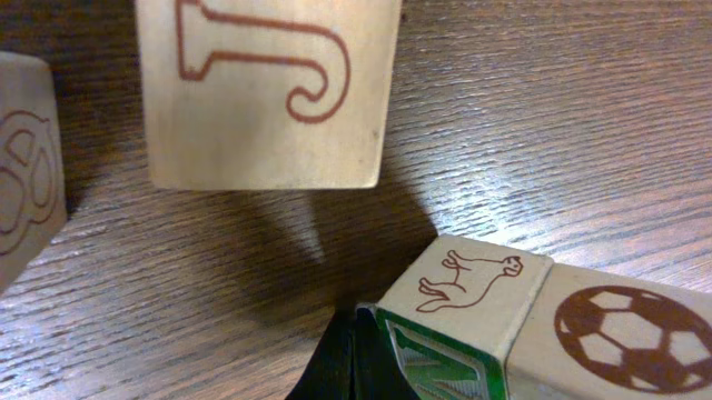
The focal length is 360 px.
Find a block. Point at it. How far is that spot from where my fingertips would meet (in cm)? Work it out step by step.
Where the fingertips would meet: at (353, 328), depth ≈ 9.5 cm
Block: at (265, 70), depth ≈ 4.2 cm
Forward = object depth - fingertip depth = 4.2 - 9.5 = -5.3 cm
Right of the fingertips ≈ -1.0 cm
Down from the fingertips ≈ -4.9 cm
Total distance = √(forward² + right² + down²) = √((-5.3)² + (-1.0)² + (-4.9)²) = 7.3 cm
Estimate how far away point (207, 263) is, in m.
0.078
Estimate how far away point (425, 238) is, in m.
0.098
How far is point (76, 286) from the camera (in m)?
0.070
